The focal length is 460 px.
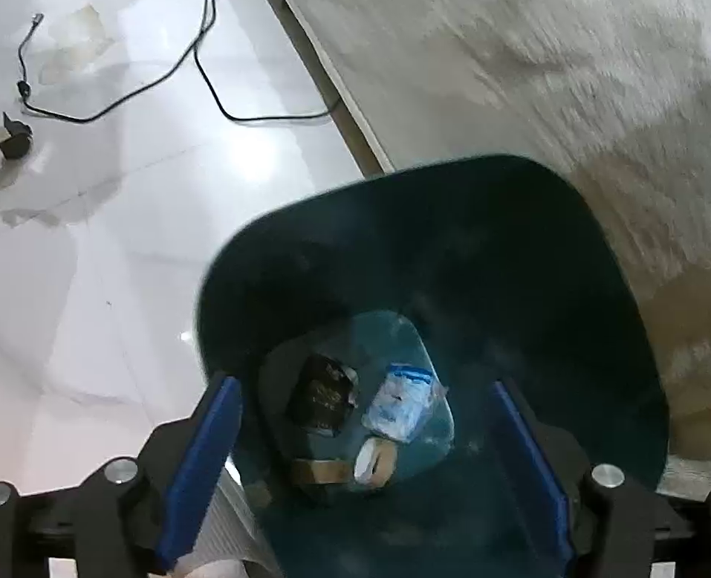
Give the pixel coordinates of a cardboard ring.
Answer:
(376, 463)

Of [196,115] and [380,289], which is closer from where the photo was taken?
[380,289]

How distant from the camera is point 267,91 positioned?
0.55 metres

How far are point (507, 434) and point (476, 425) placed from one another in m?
0.39

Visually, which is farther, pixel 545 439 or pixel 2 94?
pixel 2 94

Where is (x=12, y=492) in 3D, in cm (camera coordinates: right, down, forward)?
(-6.6, 4.1, 6.3)

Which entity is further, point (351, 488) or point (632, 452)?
point (351, 488)

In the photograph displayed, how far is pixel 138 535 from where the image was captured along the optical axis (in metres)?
0.06

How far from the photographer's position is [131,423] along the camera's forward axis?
1.378 feet

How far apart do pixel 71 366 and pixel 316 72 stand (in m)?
0.48

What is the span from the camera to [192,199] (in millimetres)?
492

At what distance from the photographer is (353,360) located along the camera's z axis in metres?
0.46

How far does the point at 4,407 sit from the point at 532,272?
0.54m

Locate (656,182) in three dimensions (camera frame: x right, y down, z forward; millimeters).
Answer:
(147, -50, 184)

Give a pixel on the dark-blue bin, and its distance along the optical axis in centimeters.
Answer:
[588, 307], 26.0 centimeters

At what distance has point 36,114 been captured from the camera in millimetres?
476

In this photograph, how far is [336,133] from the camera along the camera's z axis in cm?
54.7

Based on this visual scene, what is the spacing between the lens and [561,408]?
0.31m

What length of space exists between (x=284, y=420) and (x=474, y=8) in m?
0.39
